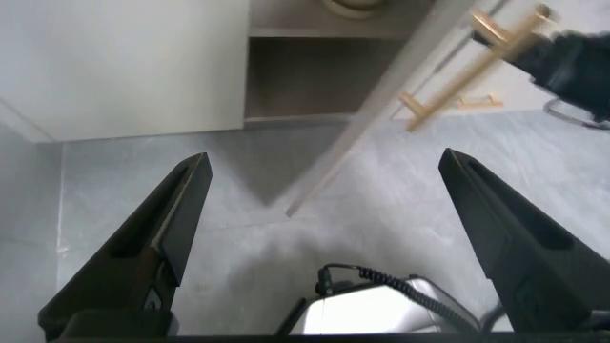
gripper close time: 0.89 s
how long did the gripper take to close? The gripper took 0.89 s to close.
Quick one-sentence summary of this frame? A wrist view past two black gripper fingers shows a white cabinet with one door open, a grey surface in front of it, and a white object with a black coiled cable at the bottom.
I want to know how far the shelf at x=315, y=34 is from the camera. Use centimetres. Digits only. 50.2
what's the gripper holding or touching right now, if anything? Nothing
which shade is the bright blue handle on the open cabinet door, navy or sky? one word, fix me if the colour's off Tan
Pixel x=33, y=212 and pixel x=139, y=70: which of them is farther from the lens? pixel x=33, y=212
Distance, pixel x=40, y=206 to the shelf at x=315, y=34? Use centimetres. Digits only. 65.9
